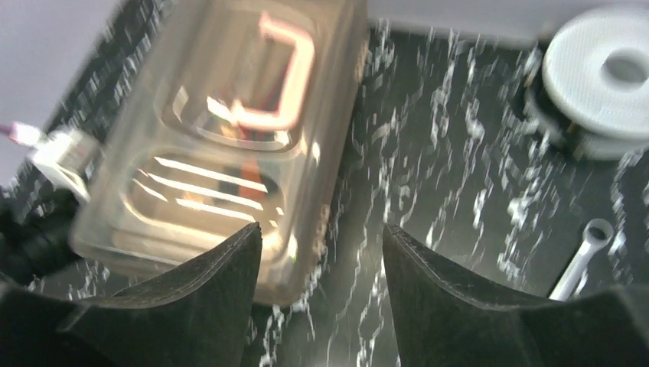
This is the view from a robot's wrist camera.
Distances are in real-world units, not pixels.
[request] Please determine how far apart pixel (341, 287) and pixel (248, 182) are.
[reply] 25 cm or so.
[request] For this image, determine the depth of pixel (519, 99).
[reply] Close to 52 cm.
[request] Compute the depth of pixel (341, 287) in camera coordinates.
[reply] 47 cm or so.
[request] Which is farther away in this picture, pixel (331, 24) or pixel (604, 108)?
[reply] Pixel (604, 108) lies farther out.
